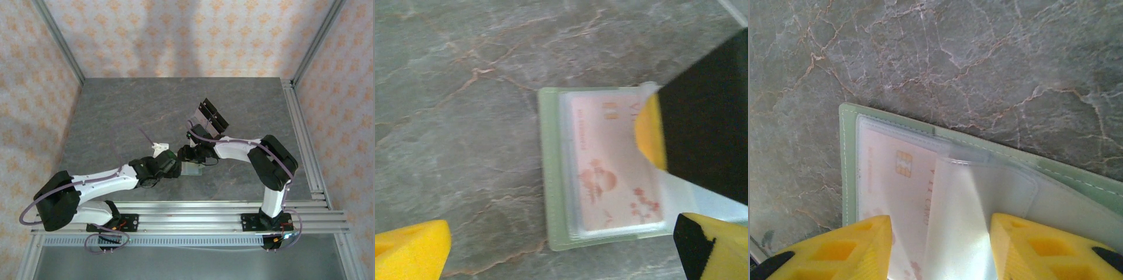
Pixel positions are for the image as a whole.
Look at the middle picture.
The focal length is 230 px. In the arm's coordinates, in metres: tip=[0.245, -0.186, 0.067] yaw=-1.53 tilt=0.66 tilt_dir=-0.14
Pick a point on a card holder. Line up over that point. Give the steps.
Card holder: at (548, 175)
Spot straight below the gripper: (551, 211)
Offset right in the image ≈ -0.001 m
Offset up in the image ≈ 0.022 m
Image right, in the arm's axes = (cos(yaw), sin(yaw)) = (cos(-1.53), sin(-1.53)) = (0.041, -0.999)
Image up, in the arm's axes = (-sin(yaw), cos(yaw)) = (0.999, 0.041)
Move = offset right · image right + offset up · image up = -0.001 · (0.041, -0.999) + 0.022 · (0.999, 0.041) = (0.022, 0.002) m
Target = tip + move = (0.245, -0.186) + (0.022, 0.002) = (0.267, -0.184) m
Length of the move = √(0.022² + 0.002²) = 0.022 m
Lined up before moving (within 0.02 m)? 0.022 ≥ 0.02, so no
